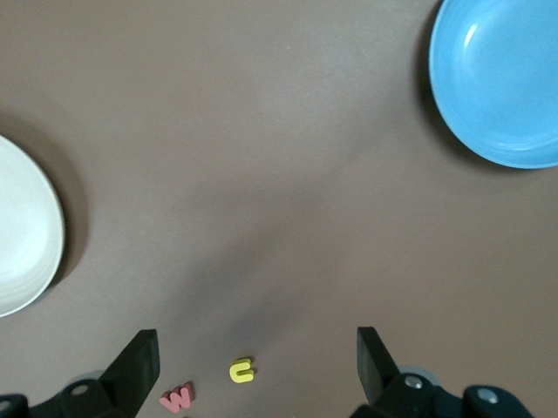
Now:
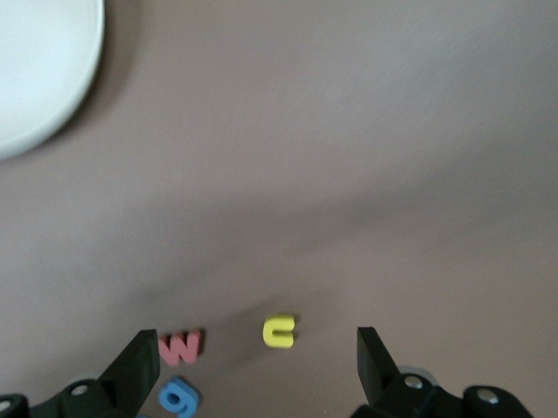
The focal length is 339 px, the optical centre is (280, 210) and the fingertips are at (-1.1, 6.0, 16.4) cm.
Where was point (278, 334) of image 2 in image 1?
[241, 373]
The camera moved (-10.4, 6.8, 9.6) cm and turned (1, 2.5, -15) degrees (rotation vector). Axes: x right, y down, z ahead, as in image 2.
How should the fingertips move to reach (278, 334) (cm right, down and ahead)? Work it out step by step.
In image 1: (241, 373)
Lens distortion: small
Without the rotation = (241, 373) rotated by (-1, -2.5, 15) degrees = (183, 364)
Shift in x = 183 - 278 = -95 px
Pixels from centre = 183 - 280 = -97 px
Depth = (focal length * move right - pixels from centre * move ahead) / shift = (339 * (-10.4) - (-97) * 9.6) / (-95) = (-3525.6 - (-931.2)) / (-95) = -2594.4 / (-95) = 27.3 cm
Right of the camera = (x - centre x) * depth / focal length = (278 - 280) * 27.3 / 339 = -0.2 cm
Down from the camera = (y - centre y) * depth / focal length = (334 - 210) * 27.3 / 339 = 10.0 cm
Offset = (right, down, depth) - fingertips = (-0.2, 10.0, 27.3) - (-1.1, 6.0, 16.4) = (0.9, 4.0, 10.9) cm
Would the fingertips close on that exact spot? no
